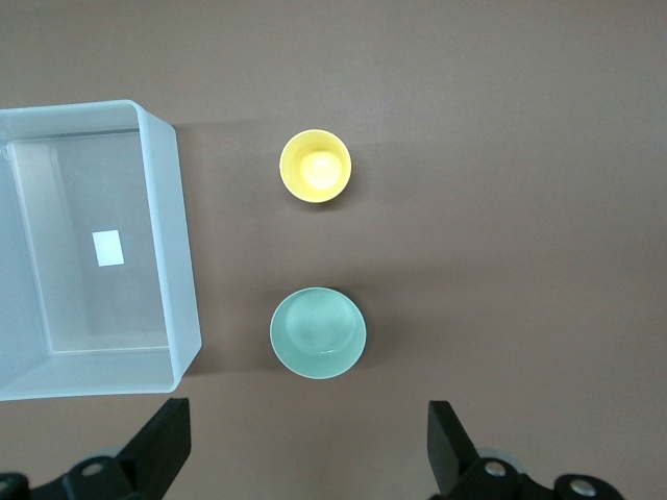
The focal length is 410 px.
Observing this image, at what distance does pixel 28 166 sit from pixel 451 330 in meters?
0.599

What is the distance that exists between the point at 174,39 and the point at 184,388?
0.462m

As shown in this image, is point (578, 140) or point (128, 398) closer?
point (578, 140)

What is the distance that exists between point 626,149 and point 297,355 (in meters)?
0.492

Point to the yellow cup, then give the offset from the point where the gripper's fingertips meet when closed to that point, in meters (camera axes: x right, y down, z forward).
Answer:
(314, 165), offset (-0.018, -0.176, 0.348)

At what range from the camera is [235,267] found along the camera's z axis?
1.768ft

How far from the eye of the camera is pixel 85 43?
19.54 inches

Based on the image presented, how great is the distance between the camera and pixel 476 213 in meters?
0.517

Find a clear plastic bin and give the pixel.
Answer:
(177,260)

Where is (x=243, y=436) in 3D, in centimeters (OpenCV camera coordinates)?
(-13.5, 26.4, 58.2)

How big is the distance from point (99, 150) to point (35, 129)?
0.067 meters

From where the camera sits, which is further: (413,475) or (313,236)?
(413,475)

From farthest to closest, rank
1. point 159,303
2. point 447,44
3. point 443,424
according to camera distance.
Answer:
point 159,303, point 447,44, point 443,424

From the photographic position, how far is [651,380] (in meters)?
0.547

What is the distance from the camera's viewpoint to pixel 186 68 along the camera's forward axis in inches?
19.59

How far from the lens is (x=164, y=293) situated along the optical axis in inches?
17.49

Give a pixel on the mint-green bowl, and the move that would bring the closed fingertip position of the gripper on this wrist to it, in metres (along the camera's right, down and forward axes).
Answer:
(318, 331), offset (-0.015, 0.043, 0.387)

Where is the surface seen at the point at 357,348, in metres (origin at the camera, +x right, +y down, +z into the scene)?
(0.027, 0.120, 0.516)

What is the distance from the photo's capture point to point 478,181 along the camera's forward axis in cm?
51.0

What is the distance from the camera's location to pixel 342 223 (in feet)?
1.722
